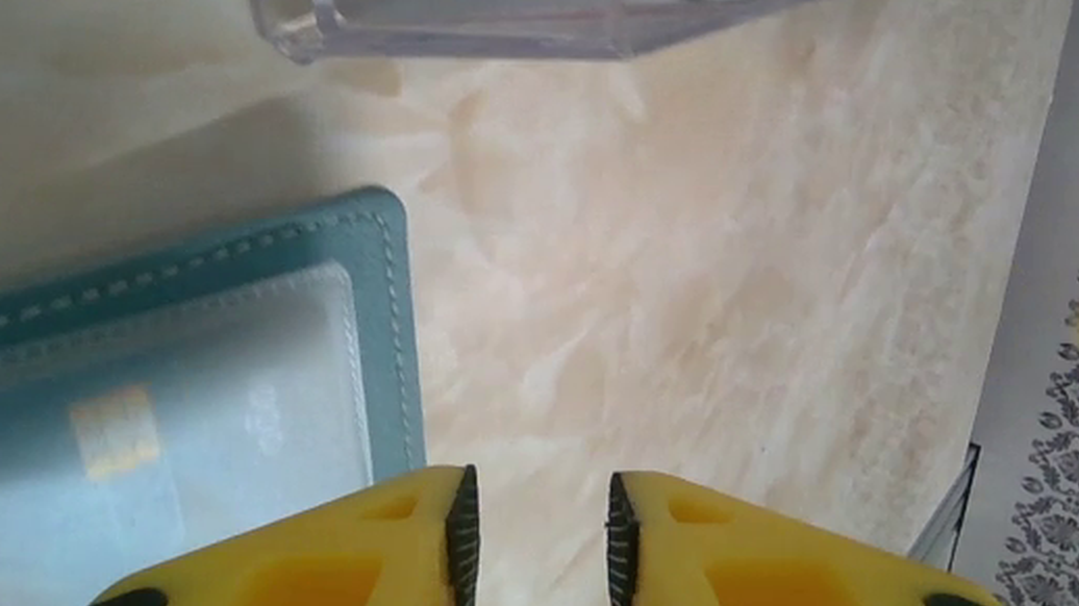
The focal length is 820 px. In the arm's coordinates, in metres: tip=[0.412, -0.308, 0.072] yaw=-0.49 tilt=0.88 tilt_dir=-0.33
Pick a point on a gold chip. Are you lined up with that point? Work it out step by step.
Gold chip: pixel (117, 436)
Going straight down, the gripper lands at: (335, 389)
Offset right in the picture ≈ -0.028 m
Offset up in the picture ≈ 0.004 m
Picture right, in the arm's axes = (cos(yaw), sin(yaw)) = (cos(-0.49), sin(-0.49)) = (0.882, -0.471)
Picture up, in the arm's axes = (-sin(yaw), cos(yaw)) = (0.471, 0.882)
Move = offset right * picture right + offset up * picture up = -0.028 * (0.882, -0.471) + 0.004 * (0.471, 0.882) = (-0.023, 0.017) m
Goal = tip + move = (0.412, -0.308) + (-0.023, 0.017) = (0.389, -0.291) m
Length of the move = sqrt((-0.023)^2 + 0.017^2) = 0.029 m
Lined up (within 0.02 m)? 0.029 >= 0.02, so no
